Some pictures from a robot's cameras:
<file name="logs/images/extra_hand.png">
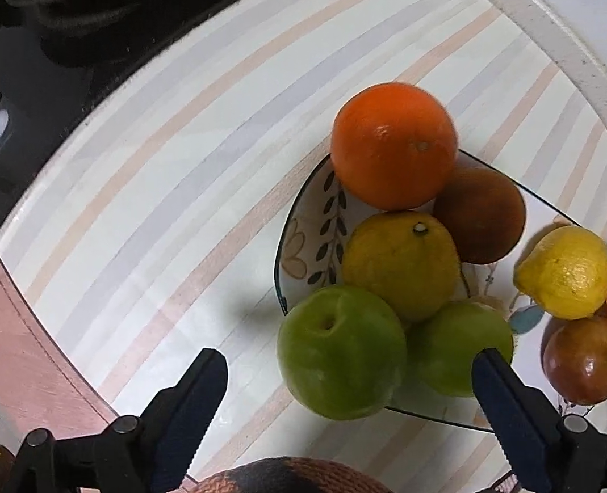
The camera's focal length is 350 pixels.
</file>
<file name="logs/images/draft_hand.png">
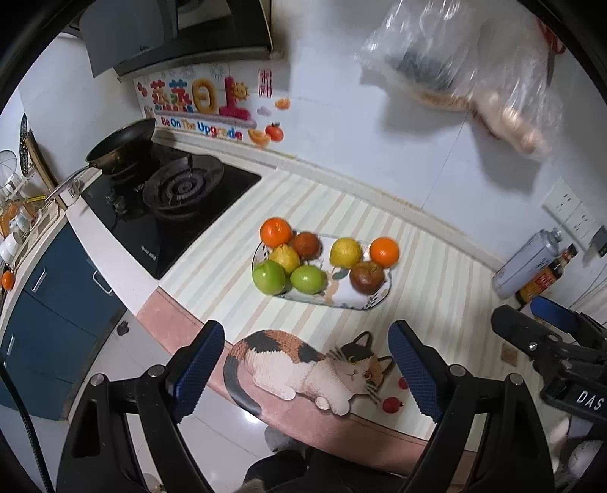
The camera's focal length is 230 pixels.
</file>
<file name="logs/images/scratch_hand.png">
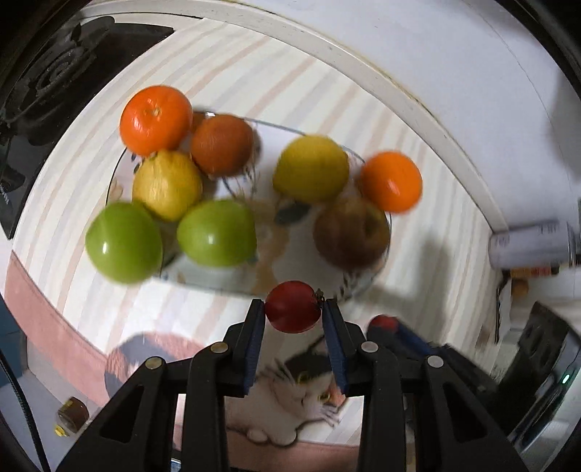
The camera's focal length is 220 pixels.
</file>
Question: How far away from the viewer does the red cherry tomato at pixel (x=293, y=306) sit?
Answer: about 11.7 centimeters

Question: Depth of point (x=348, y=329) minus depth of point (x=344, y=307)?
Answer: about -13.7 centimeters

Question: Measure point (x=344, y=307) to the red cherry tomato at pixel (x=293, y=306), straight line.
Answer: about 12.6 centimeters

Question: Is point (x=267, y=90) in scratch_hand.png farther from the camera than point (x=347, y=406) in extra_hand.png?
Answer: yes

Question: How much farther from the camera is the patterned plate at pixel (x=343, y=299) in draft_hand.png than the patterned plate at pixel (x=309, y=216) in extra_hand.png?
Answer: 24.8 centimeters

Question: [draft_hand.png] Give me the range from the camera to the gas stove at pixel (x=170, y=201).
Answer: about 51.8 centimeters

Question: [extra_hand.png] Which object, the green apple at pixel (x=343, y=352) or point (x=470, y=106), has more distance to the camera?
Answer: point (x=470, y=106)

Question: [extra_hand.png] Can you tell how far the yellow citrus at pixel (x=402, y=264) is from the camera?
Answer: about 14.5 centimeters

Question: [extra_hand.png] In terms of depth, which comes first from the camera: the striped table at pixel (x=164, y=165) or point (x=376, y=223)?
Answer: point (x=376, y=223)

